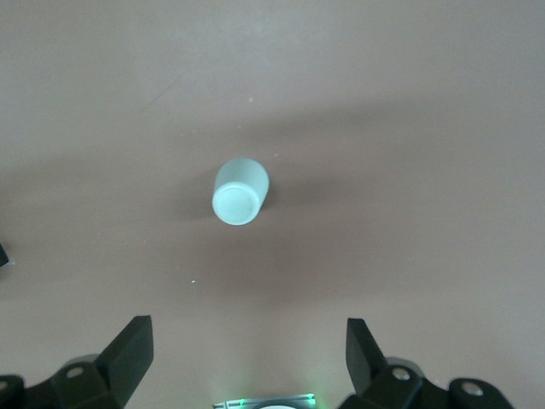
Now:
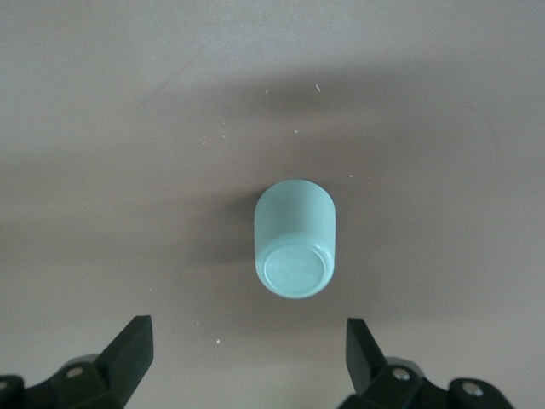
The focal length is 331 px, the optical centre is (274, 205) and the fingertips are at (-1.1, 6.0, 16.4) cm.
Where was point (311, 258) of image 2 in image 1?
[245, 197]
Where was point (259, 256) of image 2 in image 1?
[213, 196]
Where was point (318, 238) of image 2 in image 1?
[251, 186]
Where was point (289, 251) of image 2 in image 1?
[231, 192]
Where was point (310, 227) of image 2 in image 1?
[247, 180]
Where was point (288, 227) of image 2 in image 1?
[232, 179]
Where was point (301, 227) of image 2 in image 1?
[241, 179]
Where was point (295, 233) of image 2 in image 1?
[237, 182]
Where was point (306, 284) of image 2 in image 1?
[242, 214]
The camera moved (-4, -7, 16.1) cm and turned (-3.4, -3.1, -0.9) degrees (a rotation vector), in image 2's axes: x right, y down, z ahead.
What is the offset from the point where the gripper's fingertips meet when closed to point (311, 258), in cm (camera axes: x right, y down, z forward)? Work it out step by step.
In image 1: (245, 197)
Lens distortion: small
With the camera's turn undone = (245, 197) rotated by (3.4, 3.1, 0.9) degrees = (263, 177)
Disparity in y = 177 - 258 = -81 px
Pixels from centre = 177 - 205 = -28 px
Depth = (focal length * move down - pixels from centre * move ahead) / disparity = (331 * (-7) - (-28) * 16.1) / (-81) = (-2317 - (-450.8)) / (-81) = -1866.2 / (-81) = 23.0 cm
Right of the camera = (x - centre x) * depth / focal length = (311 - 274) * 23.0 / 331 = 2.6 cm
Down from the camera = (y - centre y) * depth / focal length = (258 - 205) * 23.0 / 331 = 3.7 cm
From the fingertips = (right, down, depth) - fingertips = (2.6, 3.7, 23.0) - (-1.1, 6.0, 16.4) = (3.7, -2.3, 6.6) cm
Would the fingertips close on that exact spot? no
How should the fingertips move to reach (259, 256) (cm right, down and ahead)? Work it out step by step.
In image 1: (213, 196)
Lens distortion: small
With the camera's turn undone = (213, 196) rotated by (3.4, 3.1, 0.9) degrees = (231, 176)
Disparity in y = 176 - 256 = -80 px
Pixels from centre = 176 - 205 = -29 px
Depth = (focal length * move down - pixels from centre * move ahead) / disparity = (331 * (-7) - (-29) * 16.1) / (-80) = (-2317 - (-466.9)) / (-80) = -1850.1 / (-80) = 23.1 cm
Right of the camera = (x - centre x) * depth / focal length = (259 - 274) * 23.1 / 331 = -1.0 cm
Down from the camera = (y - centre y) * depth / focal length = (256 - 205) * 23.1 / 331 = 3.6 cm
From the fingertips = (right, down, depth) - fingertips = (-1.0, 3.6, 23.1) - (-1.1, 6.0, 16.4) = (0.1, -2.4, 6.7) cm
Would the fingertips close on that exact spot? no
